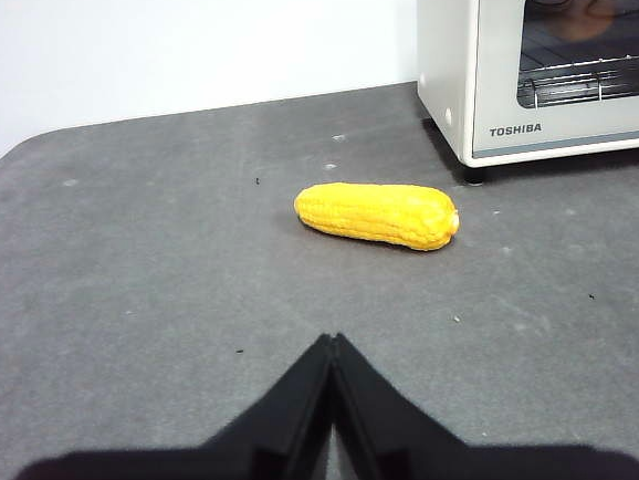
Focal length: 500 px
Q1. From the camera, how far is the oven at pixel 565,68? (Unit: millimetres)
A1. approximately 376 millimetres

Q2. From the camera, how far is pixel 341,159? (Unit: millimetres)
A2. approximately 536 millimetres

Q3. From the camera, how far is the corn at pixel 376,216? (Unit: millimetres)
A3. approximately 367 millimetres

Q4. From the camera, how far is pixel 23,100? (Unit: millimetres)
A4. approximately 729 millimetres

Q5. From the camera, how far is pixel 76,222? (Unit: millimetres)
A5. approximately 489 millimetres

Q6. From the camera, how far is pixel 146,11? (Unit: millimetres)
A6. approximately 675 millimetres

